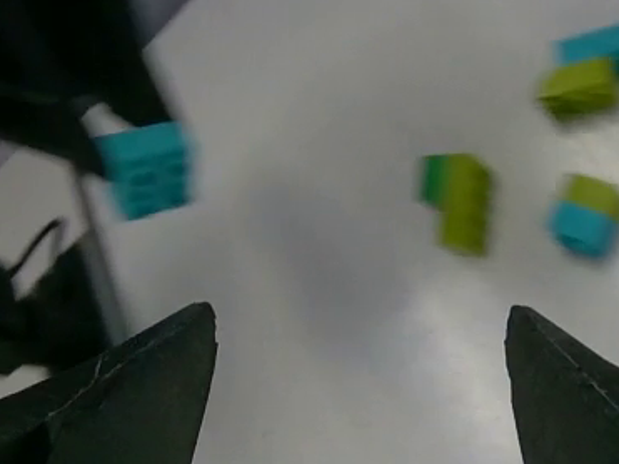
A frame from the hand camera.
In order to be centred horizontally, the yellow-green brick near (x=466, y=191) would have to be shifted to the left.
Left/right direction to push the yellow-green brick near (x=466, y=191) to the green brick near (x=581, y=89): right.
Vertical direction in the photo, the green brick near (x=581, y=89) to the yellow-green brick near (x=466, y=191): down.
